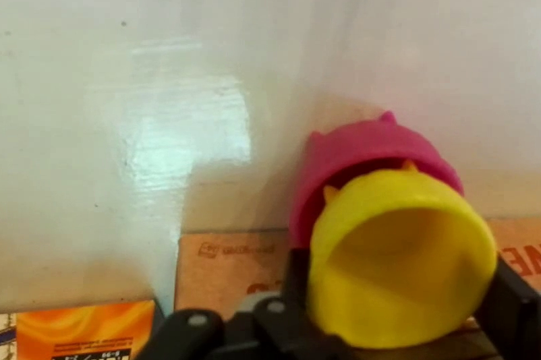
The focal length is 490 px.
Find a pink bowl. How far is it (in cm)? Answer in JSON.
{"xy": [369, 142], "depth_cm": 15.8}
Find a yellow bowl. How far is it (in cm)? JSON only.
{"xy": [400, 261], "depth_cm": 17.5}
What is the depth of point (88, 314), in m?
0.225
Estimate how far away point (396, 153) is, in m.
0.155
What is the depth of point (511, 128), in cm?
18.9
